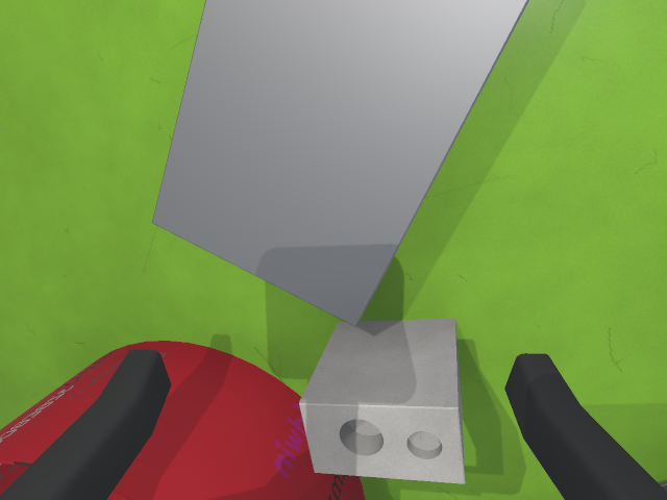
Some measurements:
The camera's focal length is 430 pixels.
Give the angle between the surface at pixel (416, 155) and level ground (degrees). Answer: 0°
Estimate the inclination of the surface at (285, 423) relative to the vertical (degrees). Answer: 1°
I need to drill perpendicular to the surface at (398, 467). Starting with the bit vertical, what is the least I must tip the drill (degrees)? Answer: 0°
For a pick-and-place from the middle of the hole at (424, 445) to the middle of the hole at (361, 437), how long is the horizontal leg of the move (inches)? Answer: 1 inch
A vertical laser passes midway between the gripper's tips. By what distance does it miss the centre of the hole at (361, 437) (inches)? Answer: 2 inches
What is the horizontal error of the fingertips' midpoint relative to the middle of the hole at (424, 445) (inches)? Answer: 2 inches
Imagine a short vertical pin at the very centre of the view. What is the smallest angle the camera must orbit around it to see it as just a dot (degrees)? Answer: 24°
